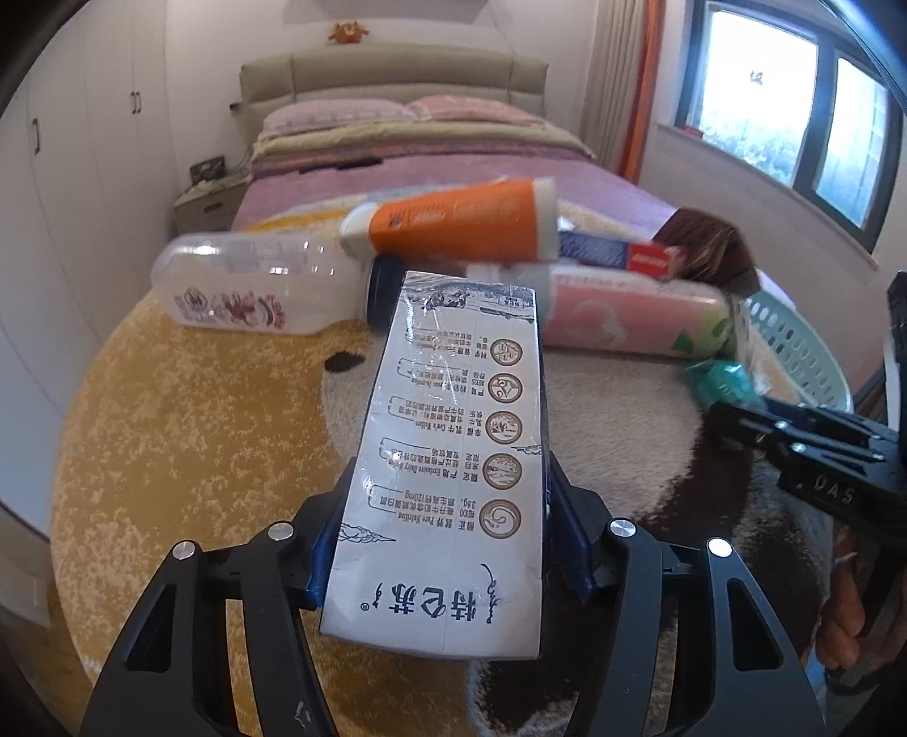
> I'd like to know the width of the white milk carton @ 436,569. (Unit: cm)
5.2 centimetres
